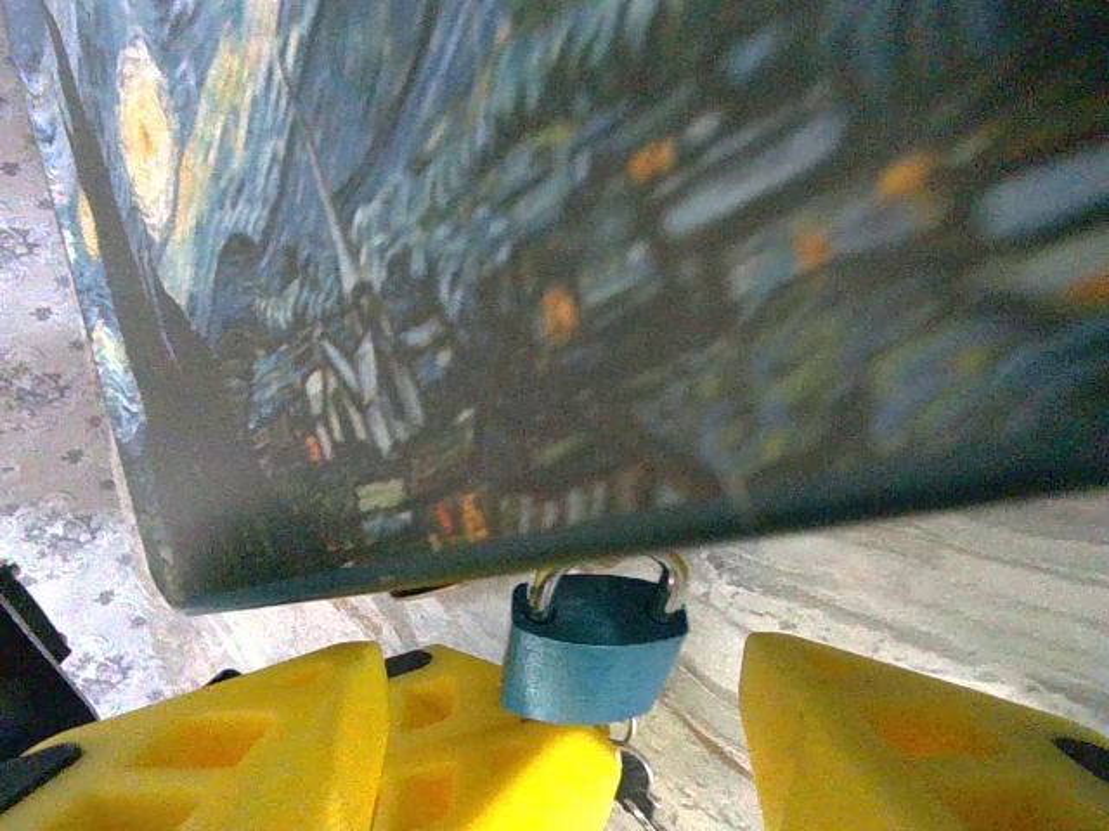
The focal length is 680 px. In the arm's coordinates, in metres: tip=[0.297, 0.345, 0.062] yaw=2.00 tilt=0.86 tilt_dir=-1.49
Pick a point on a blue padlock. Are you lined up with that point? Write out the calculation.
Blue padlock: pixel (595, 639)
Spot straight below the gripper: (617, 644)
Error right in the image ≈ -0.002 m
Error up in the image ≈ 0.001 m
Image right, in the arm's axes = (cos(yaw), sin(yaw)) = (cos(2.00), sin(2.00)) = (-0.416, 0.909)
Image up, in the arm's axes = (-sin(yaw), cos(yaw)) = (-0.909, -0.416)
Move = error right × image right + error up × image up = -0.002 × (-0.416, 0.909) + 0.001 × (-0.909, -0.416) = (0.000, -0.002) m
Goal = tip + move = (0.297, 0.345) + (0.000, -0.002) = (0.297, 0.343) m
Distance to move = √(0.000² + (-0.002)²) = 0.002 m
Lined up (within 0.02 m)? 0.002 < 0.02, so yes
